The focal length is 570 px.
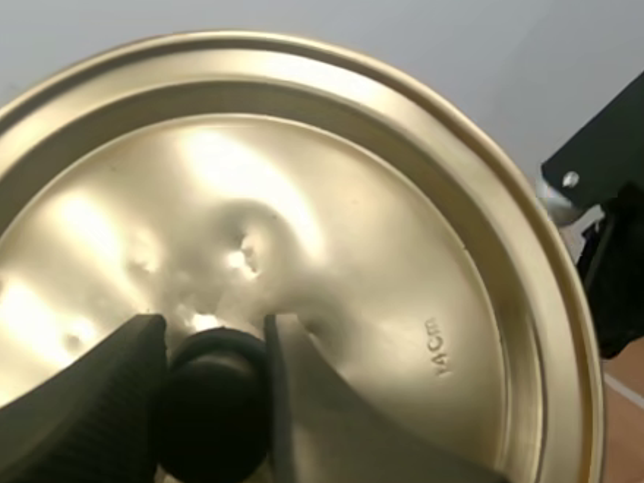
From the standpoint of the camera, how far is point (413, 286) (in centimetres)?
14.3

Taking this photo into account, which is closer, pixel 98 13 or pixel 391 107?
pixel 391 107

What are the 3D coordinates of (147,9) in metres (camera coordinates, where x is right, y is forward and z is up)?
(-0.124, 0.385, 0.165)

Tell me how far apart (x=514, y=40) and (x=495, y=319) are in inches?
18.28

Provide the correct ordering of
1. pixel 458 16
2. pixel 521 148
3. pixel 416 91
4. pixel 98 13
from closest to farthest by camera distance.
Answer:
1. pixel 416 91
2. pixel 98 13
3. pixel 458 16
4. pixel 521 148

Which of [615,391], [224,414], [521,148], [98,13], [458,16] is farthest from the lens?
[615,391]

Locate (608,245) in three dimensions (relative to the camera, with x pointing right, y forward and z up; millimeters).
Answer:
(154, 321, -1)

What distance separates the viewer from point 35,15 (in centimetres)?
35.5

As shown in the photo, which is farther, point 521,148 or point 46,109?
point 521,148

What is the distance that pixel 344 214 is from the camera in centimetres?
14.3

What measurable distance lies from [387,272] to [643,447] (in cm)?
63.9

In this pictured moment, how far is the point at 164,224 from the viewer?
0.139 meters

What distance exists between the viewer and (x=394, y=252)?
0.143 metres

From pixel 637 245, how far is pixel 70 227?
28.5 cm

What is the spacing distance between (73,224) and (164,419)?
0.184 ft

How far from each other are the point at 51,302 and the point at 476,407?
10.6cm

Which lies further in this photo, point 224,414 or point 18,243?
point 18,243

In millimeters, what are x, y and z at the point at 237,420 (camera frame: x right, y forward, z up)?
(-17, 113, -35)

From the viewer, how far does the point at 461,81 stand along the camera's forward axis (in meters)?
0.525

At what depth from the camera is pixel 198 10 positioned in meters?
0.401

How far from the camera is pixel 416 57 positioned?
1.625ft

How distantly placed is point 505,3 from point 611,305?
306 mm

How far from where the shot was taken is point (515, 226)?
13.7 centimetres
